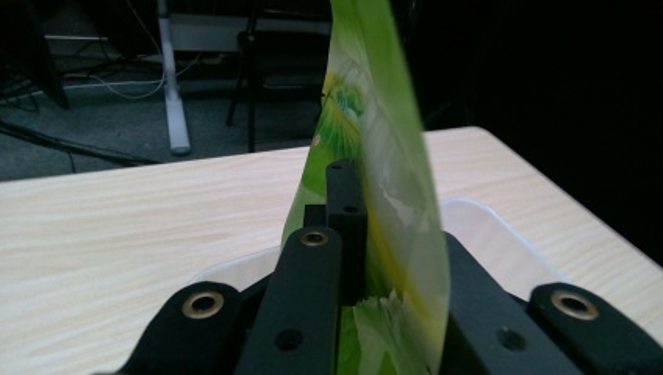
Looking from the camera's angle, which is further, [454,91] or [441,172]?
[454,91]

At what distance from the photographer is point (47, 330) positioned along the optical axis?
230mm

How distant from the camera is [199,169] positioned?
0.373 meters

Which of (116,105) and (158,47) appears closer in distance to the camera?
(116,105)

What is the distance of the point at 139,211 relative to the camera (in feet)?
1.037

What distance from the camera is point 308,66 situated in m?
1.089

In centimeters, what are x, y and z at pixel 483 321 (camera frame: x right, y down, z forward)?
(2.5, 2.2, 5.5)

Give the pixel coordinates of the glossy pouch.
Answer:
[376,194]

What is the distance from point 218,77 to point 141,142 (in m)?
0.657

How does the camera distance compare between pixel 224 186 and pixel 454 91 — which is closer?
pixel 224 186

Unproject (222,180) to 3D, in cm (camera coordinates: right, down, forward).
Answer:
(-11.8, -0.8, 36.7)

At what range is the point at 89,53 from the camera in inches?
67.94

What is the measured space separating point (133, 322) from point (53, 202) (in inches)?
5.95

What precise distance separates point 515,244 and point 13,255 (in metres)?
0.385

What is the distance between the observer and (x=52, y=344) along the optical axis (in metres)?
0.224

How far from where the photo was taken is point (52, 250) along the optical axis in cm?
27.2

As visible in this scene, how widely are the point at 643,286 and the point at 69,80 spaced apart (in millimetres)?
2029

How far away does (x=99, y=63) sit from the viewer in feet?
5.514
